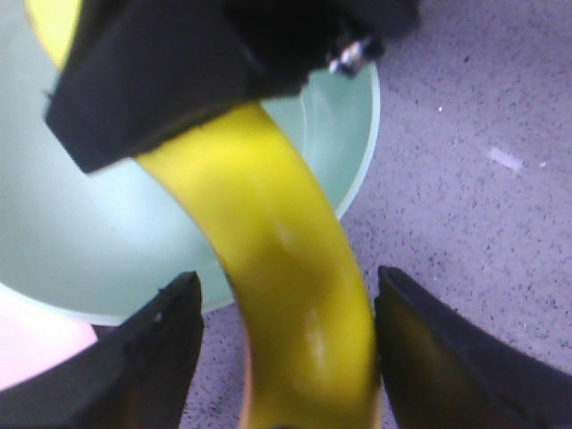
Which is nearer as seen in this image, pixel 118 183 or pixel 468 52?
pixel 118 183

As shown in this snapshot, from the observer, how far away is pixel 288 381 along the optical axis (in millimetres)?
104

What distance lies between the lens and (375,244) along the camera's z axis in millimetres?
270

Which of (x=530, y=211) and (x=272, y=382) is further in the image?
(x=530, y=211)

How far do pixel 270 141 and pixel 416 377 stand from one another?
0.197ft

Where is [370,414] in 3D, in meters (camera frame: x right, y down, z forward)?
(0.020, 0.052, 0.105)

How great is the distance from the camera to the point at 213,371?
23.9 cm

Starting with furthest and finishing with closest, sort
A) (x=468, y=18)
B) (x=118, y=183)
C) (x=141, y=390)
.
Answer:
(x=468, y=18), (x=118, y=183), (x=141, y=390)

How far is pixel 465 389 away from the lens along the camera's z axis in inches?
2.74

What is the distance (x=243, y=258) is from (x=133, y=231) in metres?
0.16

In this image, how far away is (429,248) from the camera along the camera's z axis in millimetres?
271

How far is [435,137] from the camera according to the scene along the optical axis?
0.990ft

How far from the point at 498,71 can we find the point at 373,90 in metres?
0.18

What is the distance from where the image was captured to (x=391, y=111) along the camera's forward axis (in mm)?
308

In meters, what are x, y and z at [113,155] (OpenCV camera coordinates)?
(-0.041, -0.010, 0.104)

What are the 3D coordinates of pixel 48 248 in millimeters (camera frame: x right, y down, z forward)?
(-106, 23, 199)

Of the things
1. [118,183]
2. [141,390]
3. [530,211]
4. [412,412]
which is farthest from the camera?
[530,211]

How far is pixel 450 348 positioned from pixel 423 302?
21 mm

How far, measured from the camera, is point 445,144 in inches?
11.81

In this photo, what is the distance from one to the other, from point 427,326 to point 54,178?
0.21 metres

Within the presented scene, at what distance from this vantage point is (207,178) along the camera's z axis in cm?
10.3

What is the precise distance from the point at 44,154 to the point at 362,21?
0.21 m

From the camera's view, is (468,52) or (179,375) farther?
(468,52)
